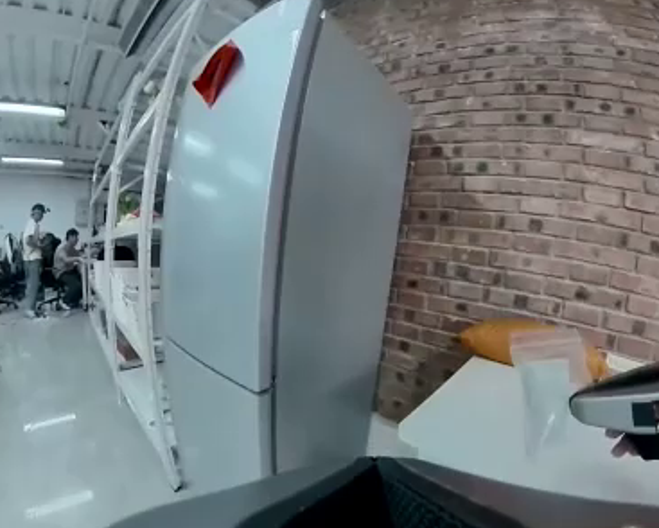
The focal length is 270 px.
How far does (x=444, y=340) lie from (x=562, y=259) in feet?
1.502

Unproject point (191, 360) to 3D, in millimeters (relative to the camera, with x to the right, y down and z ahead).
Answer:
(-363, 229, 646)

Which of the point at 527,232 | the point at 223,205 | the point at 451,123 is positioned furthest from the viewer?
the point at 451,123

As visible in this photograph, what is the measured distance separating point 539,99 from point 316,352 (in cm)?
103.3

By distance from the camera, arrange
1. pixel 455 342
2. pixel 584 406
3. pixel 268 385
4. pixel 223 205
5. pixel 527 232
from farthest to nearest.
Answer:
pixel 455 342
pixel 527 232
pixel 223 205
pixel 268 385
pixel 584 406

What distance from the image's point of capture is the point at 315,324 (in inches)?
23.94

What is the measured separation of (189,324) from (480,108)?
1.101 metres

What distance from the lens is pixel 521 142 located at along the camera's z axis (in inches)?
28.51

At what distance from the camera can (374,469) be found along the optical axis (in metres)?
0.083

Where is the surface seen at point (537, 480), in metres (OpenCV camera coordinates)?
(0.227, 0.231, 0.179)

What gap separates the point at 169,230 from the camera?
29.21 inches

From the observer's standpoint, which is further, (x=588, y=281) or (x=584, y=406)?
(x=588, y=281)

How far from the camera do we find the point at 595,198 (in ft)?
1.872

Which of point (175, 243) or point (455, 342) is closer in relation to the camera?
point (175, 243)

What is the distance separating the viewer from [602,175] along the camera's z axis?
0.560 metres

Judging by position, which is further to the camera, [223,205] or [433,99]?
[433,99]

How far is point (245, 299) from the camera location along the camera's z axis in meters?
0.497

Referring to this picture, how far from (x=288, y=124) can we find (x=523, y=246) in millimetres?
703

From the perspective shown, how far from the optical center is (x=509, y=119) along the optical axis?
75.4cm

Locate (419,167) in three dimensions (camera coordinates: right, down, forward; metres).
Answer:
(0.310, -0.357, 0.950)

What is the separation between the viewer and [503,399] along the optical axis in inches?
15.07

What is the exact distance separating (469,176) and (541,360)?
0.821 metres

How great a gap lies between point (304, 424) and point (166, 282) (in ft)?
1.818
